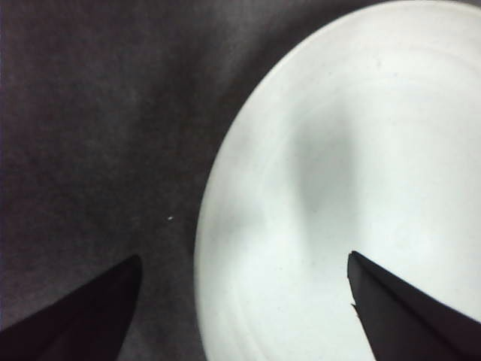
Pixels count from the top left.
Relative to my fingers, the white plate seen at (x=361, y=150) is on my right.
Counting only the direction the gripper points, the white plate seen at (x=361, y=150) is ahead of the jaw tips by 4.8 cm.
